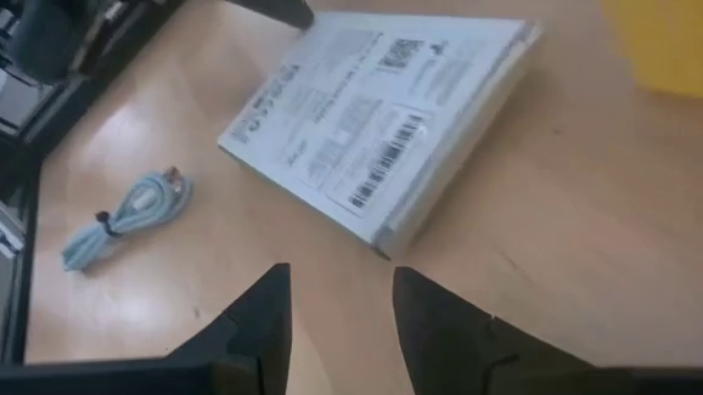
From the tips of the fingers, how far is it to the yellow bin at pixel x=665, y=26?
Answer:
Distance is 0.090 m.
